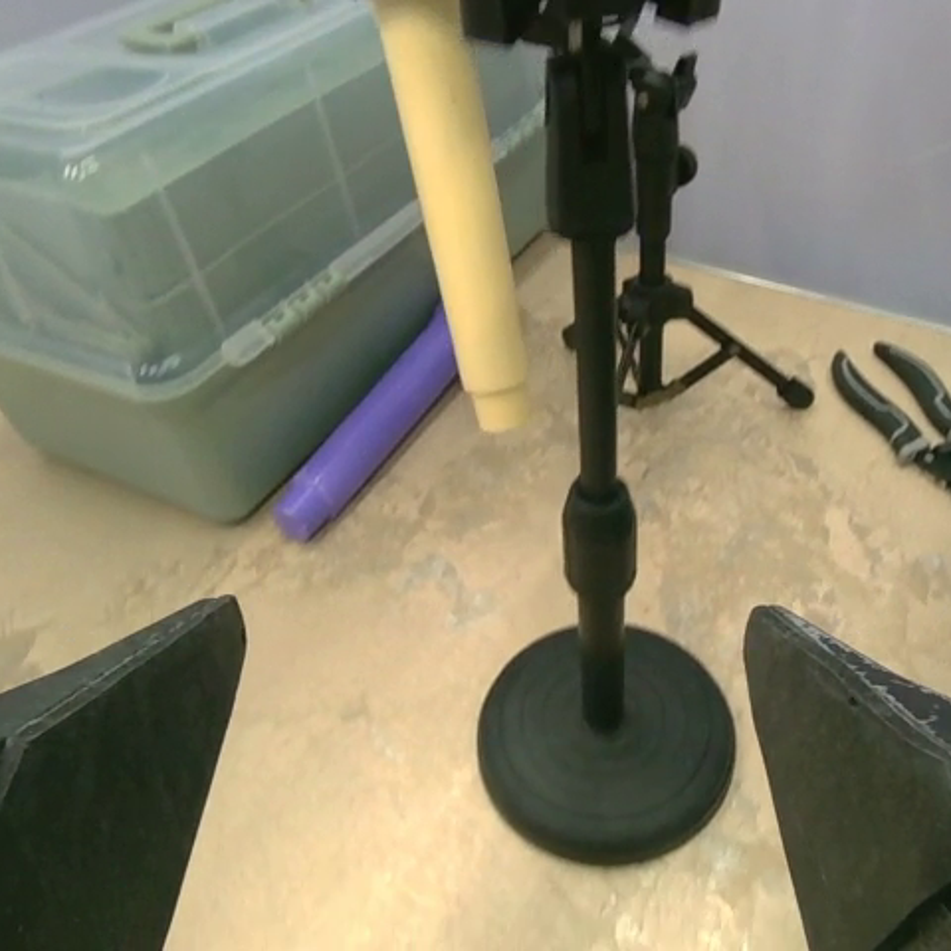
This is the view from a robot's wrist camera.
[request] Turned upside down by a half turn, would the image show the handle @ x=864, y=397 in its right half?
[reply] no
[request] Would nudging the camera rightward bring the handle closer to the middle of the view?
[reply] yes
